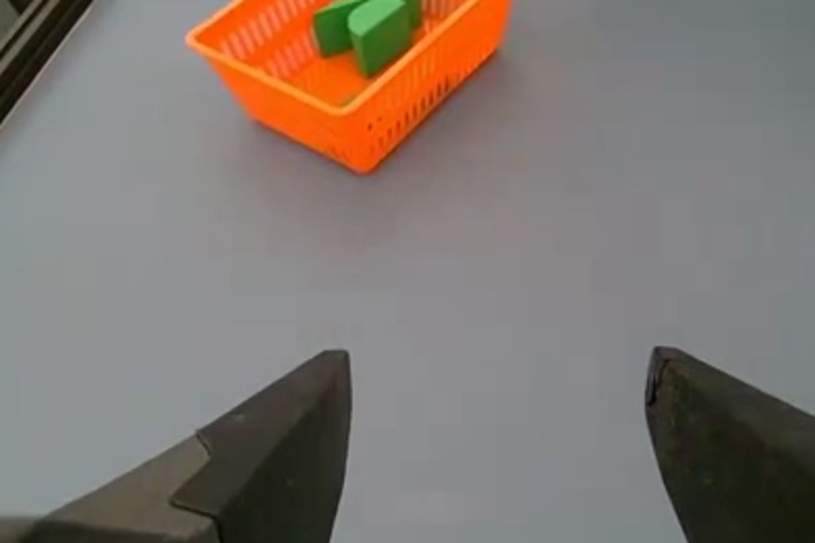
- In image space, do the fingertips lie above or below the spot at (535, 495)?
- above
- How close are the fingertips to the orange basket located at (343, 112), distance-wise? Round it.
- about 21 cm
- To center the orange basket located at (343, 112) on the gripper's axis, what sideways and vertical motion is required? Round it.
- left by 5 cm; up by 2 cm
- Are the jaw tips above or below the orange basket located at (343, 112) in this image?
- below
